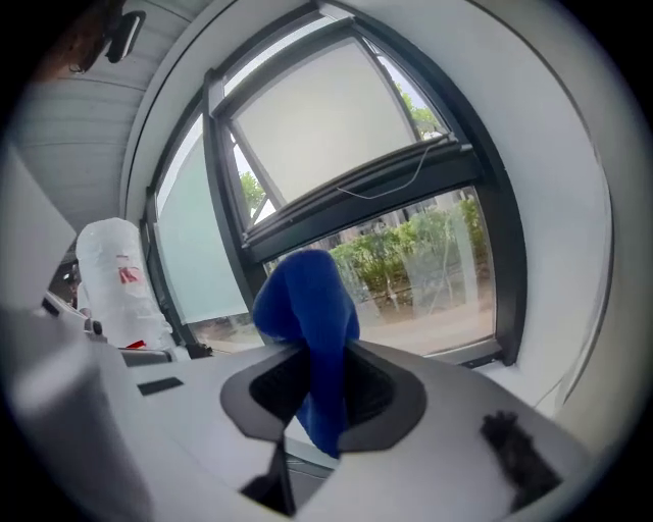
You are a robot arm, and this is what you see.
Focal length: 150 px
> Note to self: check how much farther the point at (250,143) is from the camera than the point at (344,139). Give it in metres. Round it. Leave out the unit.
0.12
> How far is the point at (225,174) from me, looking through this camera (metres)? Round it. Leave out the unit.
0.58
> How far does the point at (219,201) lie from the point of view of this shot (metres)? Round it. Leave out the unit.
0.56
> Estimate the camera's range to the point at (232,250). Give it in metres. Round it. Leave out the unit.
0.58
> Range to the point at (281,167) (metres)? Round it. Leave out the unit.
0.70
> The point at (202,187) is how far from the camera (metres)? Round it. Leave out the unit.
0.76
